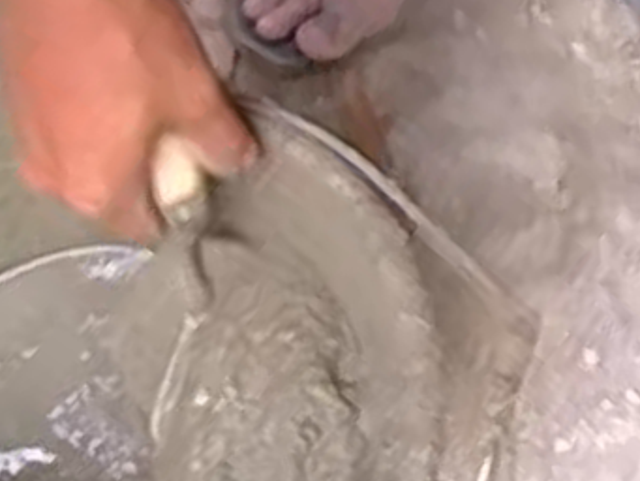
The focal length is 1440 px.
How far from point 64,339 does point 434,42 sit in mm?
323

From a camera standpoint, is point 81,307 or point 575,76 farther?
point 575,76

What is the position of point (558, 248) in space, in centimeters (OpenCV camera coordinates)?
(12.8, 0.5, 77.1)

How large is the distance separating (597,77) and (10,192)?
1.261 feet

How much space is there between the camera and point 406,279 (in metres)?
0.571

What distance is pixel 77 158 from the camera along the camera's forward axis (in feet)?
1.742

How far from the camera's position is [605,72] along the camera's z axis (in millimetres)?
875

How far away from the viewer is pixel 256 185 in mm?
638

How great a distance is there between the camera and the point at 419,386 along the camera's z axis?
1.809 ft

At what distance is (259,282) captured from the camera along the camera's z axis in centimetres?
62.8

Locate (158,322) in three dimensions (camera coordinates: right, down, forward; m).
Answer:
(-0.069, 0.035, 0.618)

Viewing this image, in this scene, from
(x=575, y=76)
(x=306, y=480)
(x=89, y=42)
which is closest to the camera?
(x=89, y=42)

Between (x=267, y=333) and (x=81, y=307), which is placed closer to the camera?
(x=267, y=333)

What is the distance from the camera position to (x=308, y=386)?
1.968 feet

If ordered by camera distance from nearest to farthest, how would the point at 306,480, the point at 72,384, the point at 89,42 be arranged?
the point at 89,42 → the point at 306,480 → the point at 72,384

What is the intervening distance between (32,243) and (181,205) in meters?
0.136

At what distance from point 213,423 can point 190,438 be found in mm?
12

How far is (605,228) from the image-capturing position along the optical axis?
0.779 meters

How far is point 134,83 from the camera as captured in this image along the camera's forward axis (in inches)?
20.04

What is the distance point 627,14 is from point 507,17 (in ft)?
0.245

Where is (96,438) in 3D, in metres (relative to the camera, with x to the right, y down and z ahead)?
(-0.107, 0.095, 0.687)
